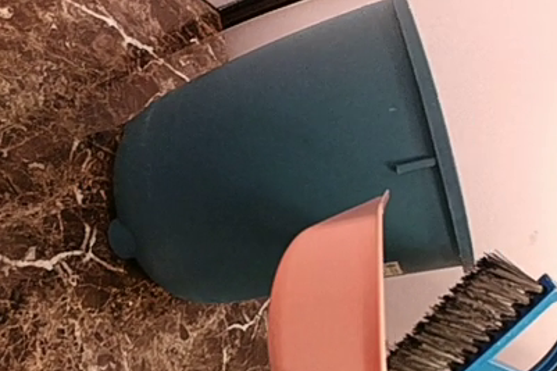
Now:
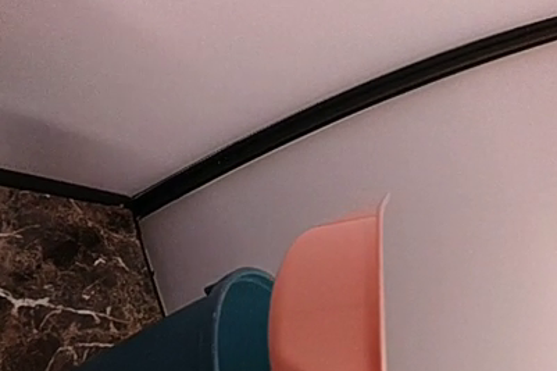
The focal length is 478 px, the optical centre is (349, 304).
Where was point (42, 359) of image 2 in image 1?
[143, 94]
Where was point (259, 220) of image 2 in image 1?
hidden
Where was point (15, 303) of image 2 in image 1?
[126, 38]
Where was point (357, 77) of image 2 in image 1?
out of view
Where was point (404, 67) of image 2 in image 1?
out of view
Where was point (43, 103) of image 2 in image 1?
out of view
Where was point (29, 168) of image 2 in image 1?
out of view
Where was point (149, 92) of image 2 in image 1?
out of view
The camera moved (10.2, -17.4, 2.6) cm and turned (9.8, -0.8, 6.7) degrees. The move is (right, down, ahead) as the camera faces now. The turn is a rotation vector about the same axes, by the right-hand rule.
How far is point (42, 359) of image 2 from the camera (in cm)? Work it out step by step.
In image 1: (143, 94)
Lens distortion: too large to triangulate
Depth ≈ 43.7 cm
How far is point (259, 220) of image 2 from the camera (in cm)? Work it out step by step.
In image 1: hidden, so can't triangulate
Depth ≈ 74.2 cm
